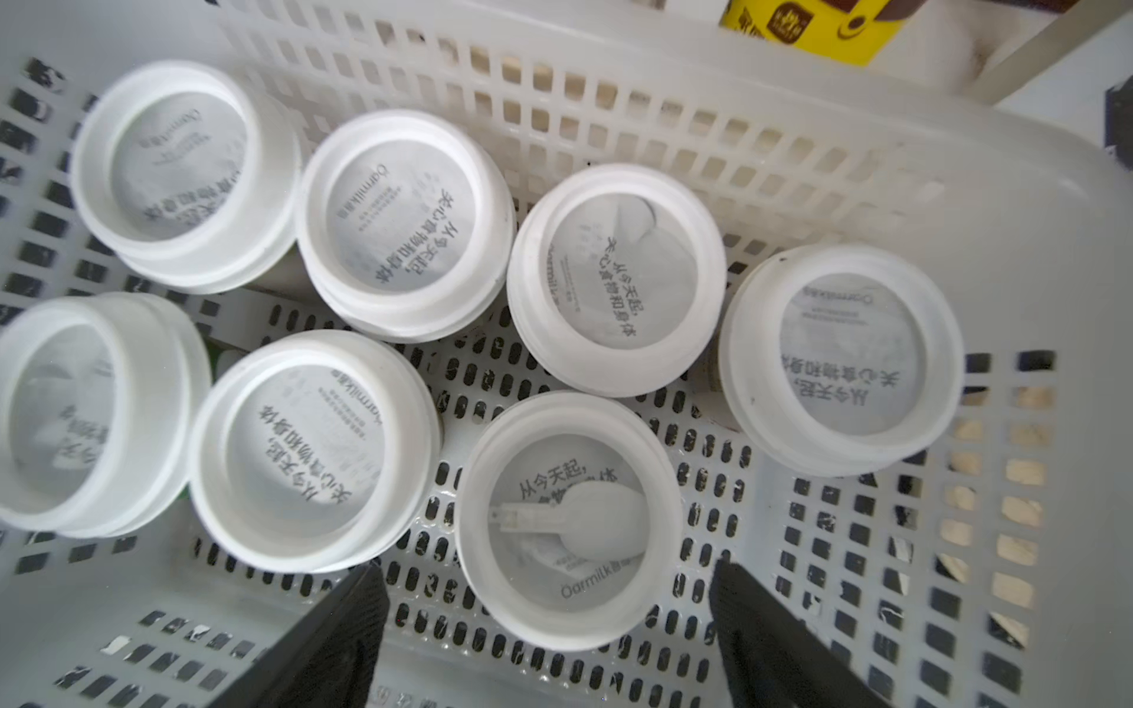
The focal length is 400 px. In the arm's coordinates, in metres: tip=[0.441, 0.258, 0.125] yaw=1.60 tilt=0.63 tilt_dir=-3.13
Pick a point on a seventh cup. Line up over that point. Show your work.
Seventh cup: pixel (567, 520)
Going straight down, the gripper lands at: (549, 549)
Error right in the picture: about 0.006 m
Error up in the picture: about 0.008 m
Picture right, in the arm's axes = (cos(yaw), sin(yaw)) = (cos(1.60), sin(1.60)) = (-0.029, 1.000)
Picture up, in the arm's axes = (-sin(yaw), cos(yaw)) = (-1.000, -0.029)
Move = error right * picture right + error up * picture up = 0.006 * (-0.029, 1.000) + 0.008 * (-1.000, -0.029) = (-0.008, 0.006) m
New position = tip + move = (0.441, 0.258) + (-0.008, 0.006) = (0.433, 0.264) m
Distance to move = sqrt((-0.008)^2 + 0.006^2) = 0.010 m
Lined up to begin with (within 0.02 m)? 0.010 < 0.02, so yes
